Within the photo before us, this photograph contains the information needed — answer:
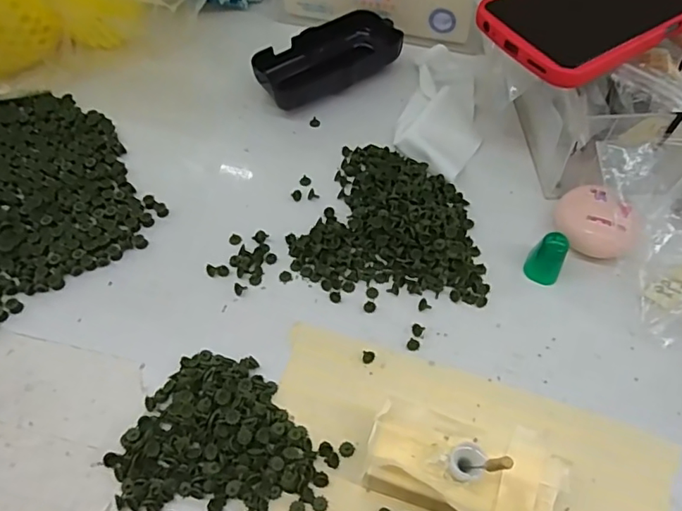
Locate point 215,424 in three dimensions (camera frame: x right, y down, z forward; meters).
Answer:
(-0.060, 0.081, 0.257)

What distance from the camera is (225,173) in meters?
0.355

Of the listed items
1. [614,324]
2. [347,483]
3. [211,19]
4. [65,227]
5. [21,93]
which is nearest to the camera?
[347,483]

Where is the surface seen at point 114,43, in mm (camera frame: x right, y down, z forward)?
(-174, -162, 419)

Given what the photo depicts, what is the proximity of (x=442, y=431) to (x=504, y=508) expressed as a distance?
3.9 cm

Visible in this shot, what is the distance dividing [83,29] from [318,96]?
0.592ft

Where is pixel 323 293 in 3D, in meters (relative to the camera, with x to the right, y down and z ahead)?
(-0.010, 0.022, 0.306)

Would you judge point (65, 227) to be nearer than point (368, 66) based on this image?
Yes

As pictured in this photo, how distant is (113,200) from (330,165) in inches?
5.48

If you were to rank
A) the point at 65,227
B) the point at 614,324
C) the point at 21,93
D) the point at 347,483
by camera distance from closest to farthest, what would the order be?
the point at 347,483
the point at 614,324
the point at 65,227
the point at 21,93

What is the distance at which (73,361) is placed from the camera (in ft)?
0.943

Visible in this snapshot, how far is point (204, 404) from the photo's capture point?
0.863 ft

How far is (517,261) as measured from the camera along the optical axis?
0.316 m

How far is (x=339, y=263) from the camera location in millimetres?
311

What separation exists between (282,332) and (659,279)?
21.9 cm

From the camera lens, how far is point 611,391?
0.271 meters

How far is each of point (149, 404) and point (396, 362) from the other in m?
0.128

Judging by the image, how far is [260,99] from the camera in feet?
1.332

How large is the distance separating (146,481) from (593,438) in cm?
21.7

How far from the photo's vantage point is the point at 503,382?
27.5cm

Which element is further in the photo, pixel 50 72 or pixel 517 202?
pixel 50 72

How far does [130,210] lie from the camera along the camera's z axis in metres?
0.334

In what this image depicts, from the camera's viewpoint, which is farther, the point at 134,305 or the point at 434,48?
the point at 434,48
